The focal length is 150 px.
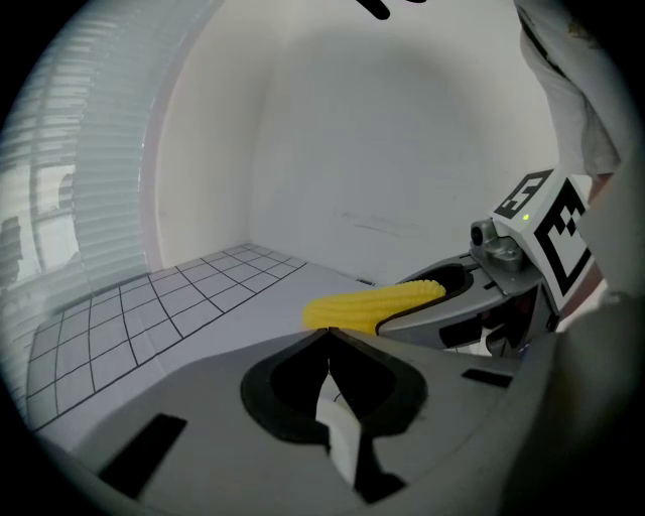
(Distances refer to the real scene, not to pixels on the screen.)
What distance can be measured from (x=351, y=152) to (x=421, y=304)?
0.345 m

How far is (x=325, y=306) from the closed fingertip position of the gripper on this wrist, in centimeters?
4.7

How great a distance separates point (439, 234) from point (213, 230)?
550 millimetres

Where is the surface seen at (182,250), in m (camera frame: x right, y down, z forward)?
(-0.332, -0.015, 0.282)

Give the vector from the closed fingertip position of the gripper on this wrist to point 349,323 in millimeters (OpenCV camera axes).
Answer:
(16, 10, 28)

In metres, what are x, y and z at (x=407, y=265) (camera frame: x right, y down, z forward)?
(0.192, 0.020, 0.324)

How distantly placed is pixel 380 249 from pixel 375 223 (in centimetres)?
6.2

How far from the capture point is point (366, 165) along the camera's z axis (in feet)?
0.996

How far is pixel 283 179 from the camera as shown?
383 millimetres

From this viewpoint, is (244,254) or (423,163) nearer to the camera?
(423,163)

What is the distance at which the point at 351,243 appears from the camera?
0.362 m

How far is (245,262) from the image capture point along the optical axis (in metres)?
0.352

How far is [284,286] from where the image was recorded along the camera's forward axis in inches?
11.44

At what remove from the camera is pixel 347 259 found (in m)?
0.376

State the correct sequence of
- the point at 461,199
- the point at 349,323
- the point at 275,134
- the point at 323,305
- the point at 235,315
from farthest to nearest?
the point at 275,134
the point at 461,199
the point at 235,315
the point at 323,305
the point at 349,323

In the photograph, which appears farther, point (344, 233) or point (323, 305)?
point (344, 233)

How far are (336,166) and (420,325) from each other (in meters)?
0.356

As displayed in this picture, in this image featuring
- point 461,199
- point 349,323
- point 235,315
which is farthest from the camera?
point 461,199

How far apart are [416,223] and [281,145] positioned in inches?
15.79

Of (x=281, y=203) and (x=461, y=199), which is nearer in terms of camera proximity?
(x=461, y=199)

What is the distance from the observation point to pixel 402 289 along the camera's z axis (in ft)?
0.411

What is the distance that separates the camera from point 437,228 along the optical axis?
0.922ft

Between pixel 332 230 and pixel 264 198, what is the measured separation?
0.231m

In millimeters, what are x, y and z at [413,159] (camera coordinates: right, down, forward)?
(191, -208, 264)

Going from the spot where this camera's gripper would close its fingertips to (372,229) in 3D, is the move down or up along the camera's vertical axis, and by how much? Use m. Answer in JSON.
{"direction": "up", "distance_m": 0.117}

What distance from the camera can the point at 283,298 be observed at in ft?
0.838

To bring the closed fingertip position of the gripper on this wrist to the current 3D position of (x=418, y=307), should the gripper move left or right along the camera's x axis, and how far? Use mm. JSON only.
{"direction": "right", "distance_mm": 63}
